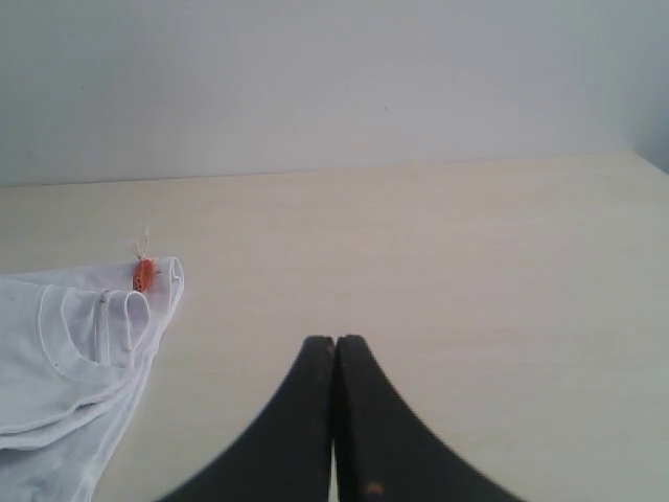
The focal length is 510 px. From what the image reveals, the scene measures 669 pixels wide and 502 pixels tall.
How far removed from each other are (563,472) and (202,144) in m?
0.485

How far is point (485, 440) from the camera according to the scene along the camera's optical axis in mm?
307

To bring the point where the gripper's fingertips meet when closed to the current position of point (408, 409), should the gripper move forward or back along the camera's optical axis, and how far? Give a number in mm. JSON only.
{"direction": "back", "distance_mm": 34}

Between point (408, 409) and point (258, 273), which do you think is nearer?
point (408, 409)

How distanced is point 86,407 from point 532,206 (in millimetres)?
441

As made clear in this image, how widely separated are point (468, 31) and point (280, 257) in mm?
311

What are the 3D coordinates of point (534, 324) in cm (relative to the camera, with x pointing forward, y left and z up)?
(38.8, -15.1, -6.9)

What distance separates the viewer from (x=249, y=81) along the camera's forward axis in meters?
0.565

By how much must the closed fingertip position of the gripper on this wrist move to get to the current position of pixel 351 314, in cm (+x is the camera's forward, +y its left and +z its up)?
(28.7, -1.3, -3.1)

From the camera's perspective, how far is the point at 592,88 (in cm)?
59.3

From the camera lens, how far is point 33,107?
1.868ft

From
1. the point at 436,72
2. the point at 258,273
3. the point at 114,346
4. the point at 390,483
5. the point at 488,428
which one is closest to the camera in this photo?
the point at 390,483

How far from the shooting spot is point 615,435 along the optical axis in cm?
30.5

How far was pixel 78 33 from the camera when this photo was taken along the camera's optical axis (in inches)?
20.83

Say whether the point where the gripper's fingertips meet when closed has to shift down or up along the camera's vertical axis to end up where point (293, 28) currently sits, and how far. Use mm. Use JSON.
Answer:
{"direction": "up", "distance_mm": 245}

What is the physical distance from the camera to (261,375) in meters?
0.359

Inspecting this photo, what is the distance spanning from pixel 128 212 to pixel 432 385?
1.253ft

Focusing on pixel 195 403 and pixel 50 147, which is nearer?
pixel 195 403

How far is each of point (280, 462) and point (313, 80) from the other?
0.537 metres

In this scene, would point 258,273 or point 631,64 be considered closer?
point 258,273

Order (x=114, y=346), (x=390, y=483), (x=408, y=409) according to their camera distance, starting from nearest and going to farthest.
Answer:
1. (x=390, y=483)
2. (x=408, y=409)
3. (x=114, y=346)

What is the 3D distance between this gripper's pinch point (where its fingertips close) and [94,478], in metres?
0.250

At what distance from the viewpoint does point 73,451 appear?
314 millimetres

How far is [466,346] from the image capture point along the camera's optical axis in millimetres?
372

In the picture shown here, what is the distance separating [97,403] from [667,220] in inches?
20.44

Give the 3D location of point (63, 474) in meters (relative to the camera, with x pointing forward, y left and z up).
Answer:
(0.301, 0.156, -0.140)

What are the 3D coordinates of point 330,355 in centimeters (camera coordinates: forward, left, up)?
(10.4, 0.0, -2.5)
